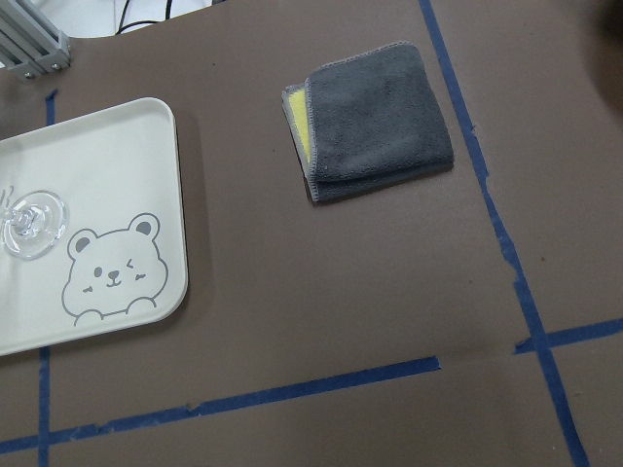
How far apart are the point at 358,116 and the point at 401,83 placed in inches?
1.86

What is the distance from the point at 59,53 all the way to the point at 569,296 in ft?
1.748

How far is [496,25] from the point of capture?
1.328 feet

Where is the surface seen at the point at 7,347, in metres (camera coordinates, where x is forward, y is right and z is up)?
(0.394, -0.269, -0.102)

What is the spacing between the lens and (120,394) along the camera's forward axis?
366 mm

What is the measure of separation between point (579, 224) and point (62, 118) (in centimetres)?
49.6

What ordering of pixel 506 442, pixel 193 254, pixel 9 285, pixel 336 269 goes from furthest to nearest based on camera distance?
pixel 9 285
pixel 193 254
pixel 336 269
pixel 506 442

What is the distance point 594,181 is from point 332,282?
0.216m

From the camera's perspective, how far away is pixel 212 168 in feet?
1.367

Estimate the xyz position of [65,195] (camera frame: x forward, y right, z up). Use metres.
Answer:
(0.440, -0.241, 0.036)

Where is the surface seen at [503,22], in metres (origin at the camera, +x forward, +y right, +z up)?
(0.404, 0.172, 0.188)

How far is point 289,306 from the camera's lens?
14.21 inches

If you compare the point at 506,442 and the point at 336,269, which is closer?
the point at 506,442

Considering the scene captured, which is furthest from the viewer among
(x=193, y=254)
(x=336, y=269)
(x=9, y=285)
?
(x=9, y=285)

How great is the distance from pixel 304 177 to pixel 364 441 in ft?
0.705

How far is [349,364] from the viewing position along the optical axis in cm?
33.8

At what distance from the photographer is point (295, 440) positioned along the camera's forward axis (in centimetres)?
32.8

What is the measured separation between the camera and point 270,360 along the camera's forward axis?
35.1 centimetres

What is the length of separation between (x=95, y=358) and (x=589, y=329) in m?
0.384

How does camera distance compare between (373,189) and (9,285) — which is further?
(9,285)

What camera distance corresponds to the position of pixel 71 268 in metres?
0.412

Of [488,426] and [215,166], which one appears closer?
[488,426]

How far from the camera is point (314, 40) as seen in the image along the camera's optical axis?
440mm
